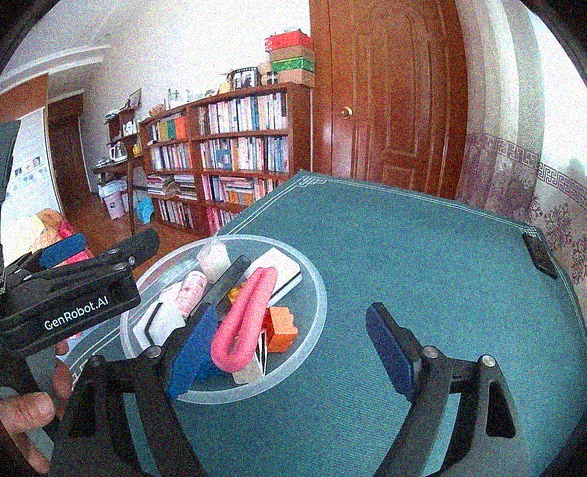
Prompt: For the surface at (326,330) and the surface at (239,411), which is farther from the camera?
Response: The surface at (326,330)

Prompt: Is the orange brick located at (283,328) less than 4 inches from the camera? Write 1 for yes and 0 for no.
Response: 0

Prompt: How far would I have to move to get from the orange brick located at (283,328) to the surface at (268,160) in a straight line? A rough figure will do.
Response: ~48 inches

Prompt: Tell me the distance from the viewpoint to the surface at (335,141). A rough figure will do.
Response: ~45 inches

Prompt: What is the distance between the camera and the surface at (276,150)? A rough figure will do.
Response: ~47 inches

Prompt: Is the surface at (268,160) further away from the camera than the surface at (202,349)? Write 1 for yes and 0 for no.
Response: 1

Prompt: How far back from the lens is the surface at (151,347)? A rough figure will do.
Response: ~3 inches

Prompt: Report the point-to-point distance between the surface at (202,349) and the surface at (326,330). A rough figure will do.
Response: ~6 inches

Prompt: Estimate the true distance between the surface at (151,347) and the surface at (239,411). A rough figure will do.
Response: ~5 inches

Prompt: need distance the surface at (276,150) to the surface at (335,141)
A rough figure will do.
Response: ~13 inches

